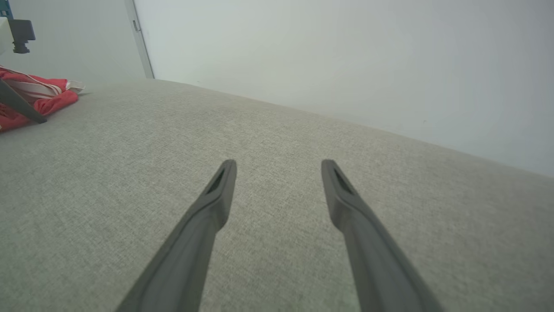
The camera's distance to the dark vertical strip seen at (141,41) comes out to 786 mm.
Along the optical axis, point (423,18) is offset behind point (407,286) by 307 mm.
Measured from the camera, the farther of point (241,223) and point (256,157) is point (256,157).
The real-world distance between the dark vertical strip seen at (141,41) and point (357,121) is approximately 839 mm.
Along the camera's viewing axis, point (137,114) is 301 mm out.
